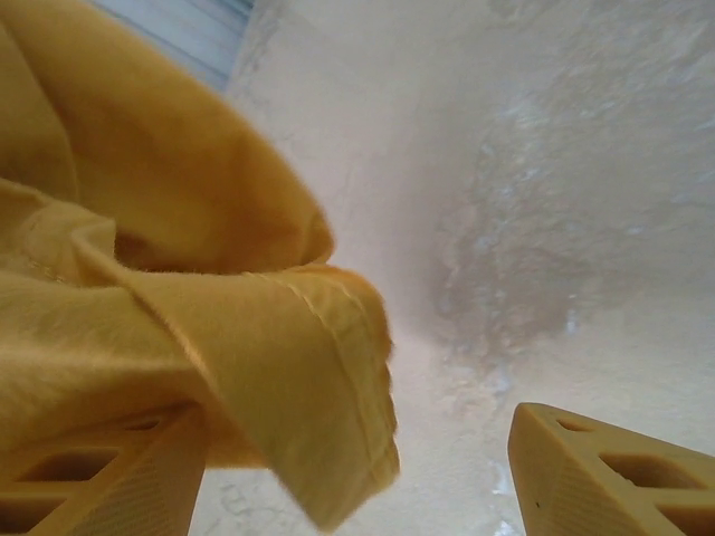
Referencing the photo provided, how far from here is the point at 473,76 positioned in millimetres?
278

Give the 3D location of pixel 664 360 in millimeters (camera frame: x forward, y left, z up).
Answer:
(165, -117, -36)

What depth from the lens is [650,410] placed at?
16.4 cm

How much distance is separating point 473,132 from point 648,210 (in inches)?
4.47

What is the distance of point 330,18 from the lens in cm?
45.2

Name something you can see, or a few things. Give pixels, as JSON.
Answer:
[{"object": "t-shirt", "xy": [134, 258]}]

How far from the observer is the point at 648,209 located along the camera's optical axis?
0.183 m

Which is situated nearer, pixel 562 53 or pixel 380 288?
pixel 562 53

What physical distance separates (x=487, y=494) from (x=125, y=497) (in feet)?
0.593

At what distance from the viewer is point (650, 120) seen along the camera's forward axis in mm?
192

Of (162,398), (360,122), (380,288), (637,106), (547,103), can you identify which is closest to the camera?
(162,398)

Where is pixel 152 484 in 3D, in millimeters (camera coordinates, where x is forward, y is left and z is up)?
(72, 34, -36)

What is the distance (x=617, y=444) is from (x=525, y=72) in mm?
231

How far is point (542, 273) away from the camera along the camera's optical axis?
21.0cm

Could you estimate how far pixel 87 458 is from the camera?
73 millimetres

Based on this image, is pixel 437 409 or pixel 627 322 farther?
pixel 437 409

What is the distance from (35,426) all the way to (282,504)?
0.274m

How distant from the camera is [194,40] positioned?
66.4 cm
